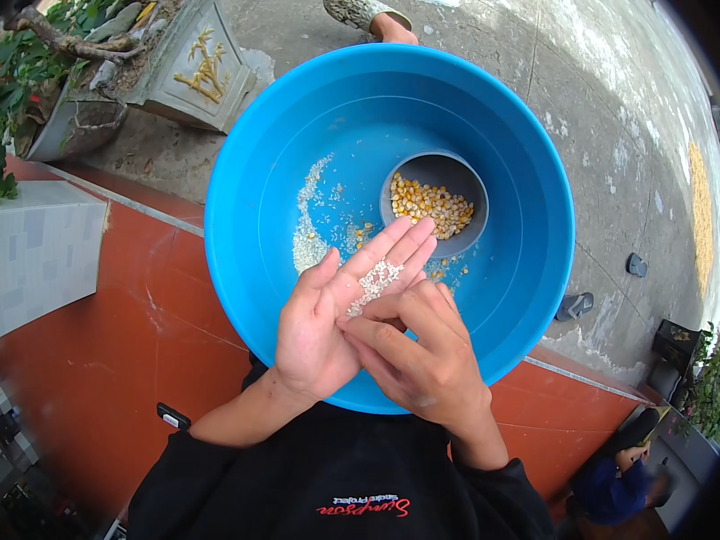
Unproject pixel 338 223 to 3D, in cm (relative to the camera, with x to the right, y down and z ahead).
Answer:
(-2.9, -6.5, 37.7)

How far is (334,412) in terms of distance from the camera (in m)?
0.314

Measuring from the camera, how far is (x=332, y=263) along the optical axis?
0.683ft

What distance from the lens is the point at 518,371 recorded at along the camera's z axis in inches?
24.02

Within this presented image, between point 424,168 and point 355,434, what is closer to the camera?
point 355,434

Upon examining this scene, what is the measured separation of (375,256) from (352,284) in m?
0.032

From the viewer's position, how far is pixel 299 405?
9.57 inches

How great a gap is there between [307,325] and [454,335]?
11.2cm

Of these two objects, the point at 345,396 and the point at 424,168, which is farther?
the point at 424,168

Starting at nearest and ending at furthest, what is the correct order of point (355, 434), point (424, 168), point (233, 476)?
point (233, 476) → point (355, 434) → point (424, 168)

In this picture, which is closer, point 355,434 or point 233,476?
point 233,476

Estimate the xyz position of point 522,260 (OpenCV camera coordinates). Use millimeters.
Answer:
(196, -12, 292)

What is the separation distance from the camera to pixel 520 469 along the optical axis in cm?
28.2

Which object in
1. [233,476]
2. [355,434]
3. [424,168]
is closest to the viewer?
[233,476]

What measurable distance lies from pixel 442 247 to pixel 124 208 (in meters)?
0.690

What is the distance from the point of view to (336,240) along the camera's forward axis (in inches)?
14.99

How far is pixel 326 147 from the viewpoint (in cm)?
34.9

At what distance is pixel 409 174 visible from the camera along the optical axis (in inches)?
13.00

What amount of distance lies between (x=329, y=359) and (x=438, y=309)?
10.2 cm

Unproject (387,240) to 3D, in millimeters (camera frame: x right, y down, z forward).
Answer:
(24, -26, 243)

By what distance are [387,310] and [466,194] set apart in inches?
8.07

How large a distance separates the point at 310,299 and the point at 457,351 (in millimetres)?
118

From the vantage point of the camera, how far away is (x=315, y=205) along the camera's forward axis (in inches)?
14.71
